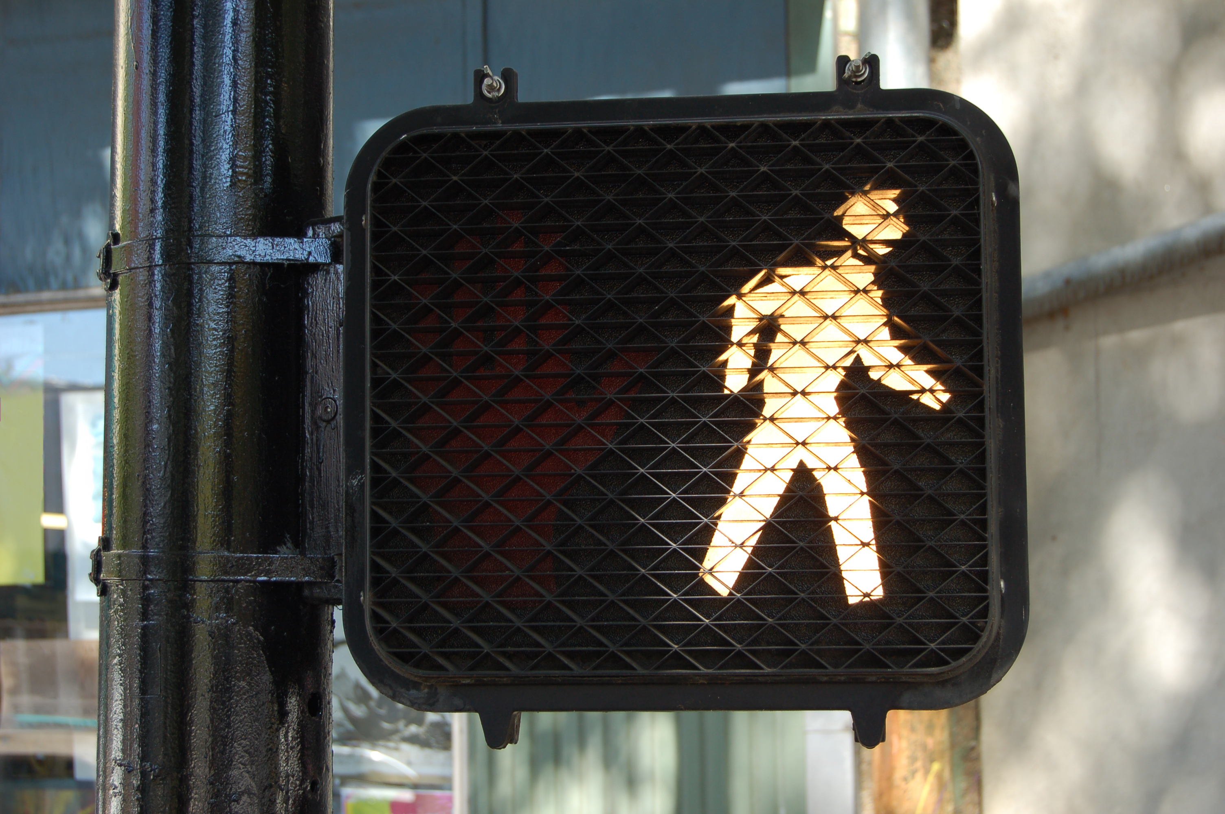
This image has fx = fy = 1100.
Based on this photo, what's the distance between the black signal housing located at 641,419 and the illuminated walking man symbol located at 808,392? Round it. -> 11 centimeters
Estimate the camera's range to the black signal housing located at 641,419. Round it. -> 75 centimeters
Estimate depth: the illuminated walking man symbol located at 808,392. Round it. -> 74 centimeters
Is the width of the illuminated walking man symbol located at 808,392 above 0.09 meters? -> yep
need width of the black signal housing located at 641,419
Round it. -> 46 centimeters
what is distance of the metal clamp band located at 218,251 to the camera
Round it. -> 80 centimeters
